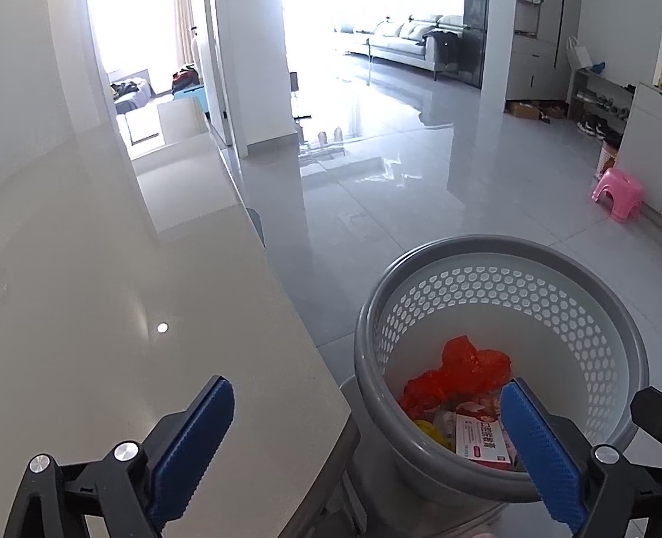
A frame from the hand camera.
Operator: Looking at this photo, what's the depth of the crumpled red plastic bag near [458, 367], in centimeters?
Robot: 41.0 centimeters
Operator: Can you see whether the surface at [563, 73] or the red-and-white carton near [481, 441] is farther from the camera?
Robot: the surface at [563, 73]
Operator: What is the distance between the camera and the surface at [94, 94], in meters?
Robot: 1.647 meters
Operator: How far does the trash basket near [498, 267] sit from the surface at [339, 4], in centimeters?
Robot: 646.8 centimeters
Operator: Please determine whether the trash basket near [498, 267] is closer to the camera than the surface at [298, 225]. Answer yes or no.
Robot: yes
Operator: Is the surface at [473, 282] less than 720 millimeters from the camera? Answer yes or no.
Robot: yes
